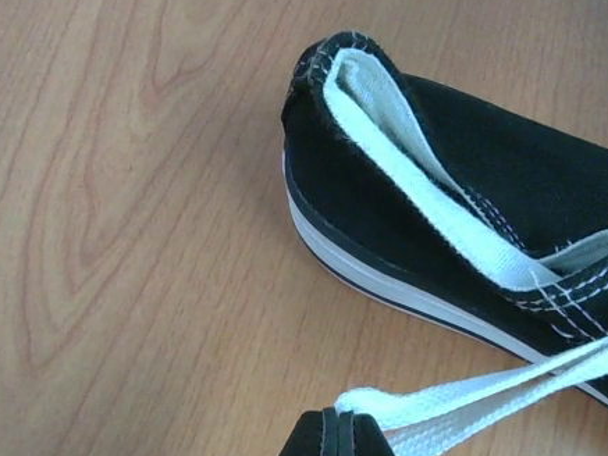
### Okay, pixel (81, 10) versus pixel (107, 282): which one's closer to the camera? Tell me briefly.
It looks like pixel (107, 282) is nearer.

### Tell me how far into the scene pixel (227, 452) sits, measured from the camera. Give it in millimeters. Tell me briefly.
It's roughly 154 mm from the lens.

### Estimate how far pixel (294, 17) lies from pixel (227, 452) in the physical scene. Give it in millimeters. Tell me briefly.
Approximately 154 mm.

### For this image, determine the depth of pixel (246, 377). Give it in millimeters. Tell me briefly.
I'd estimate 161 mm.

### Can you tell how far pixel (294, 17) is from the camera? Give it in millimeters. Tell me briefly.
Maybe 208 mm.

